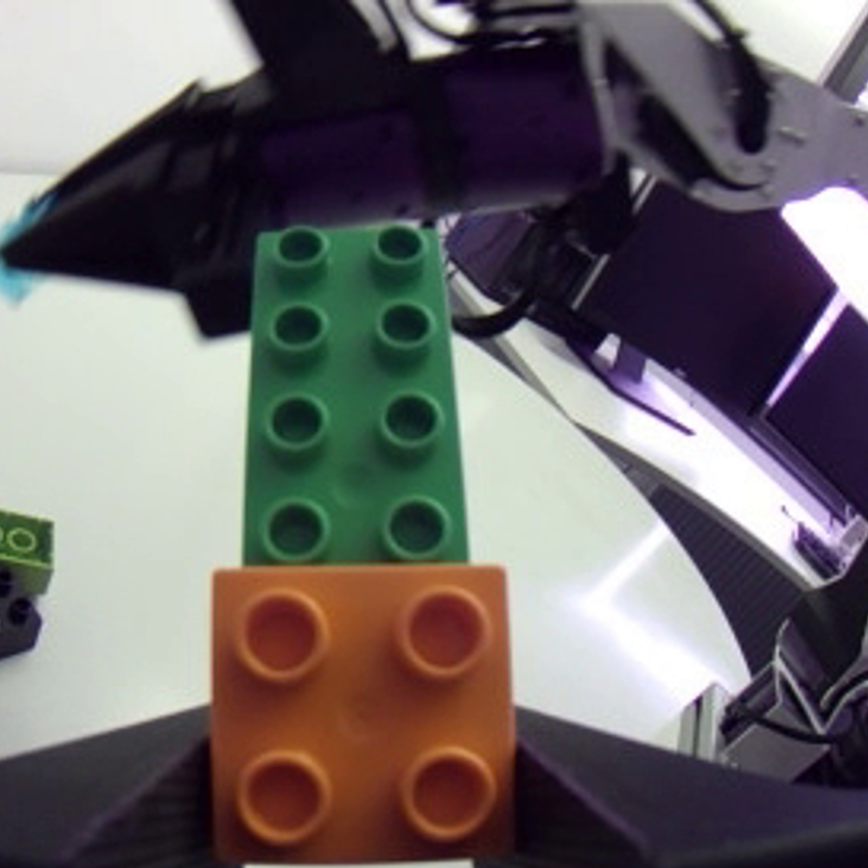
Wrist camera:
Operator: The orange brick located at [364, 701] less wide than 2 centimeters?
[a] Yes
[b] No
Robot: b
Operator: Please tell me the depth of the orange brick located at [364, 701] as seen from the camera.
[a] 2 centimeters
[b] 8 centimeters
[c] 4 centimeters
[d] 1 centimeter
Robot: b
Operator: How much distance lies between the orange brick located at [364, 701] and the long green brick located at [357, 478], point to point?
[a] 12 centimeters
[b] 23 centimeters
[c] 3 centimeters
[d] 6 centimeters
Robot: c
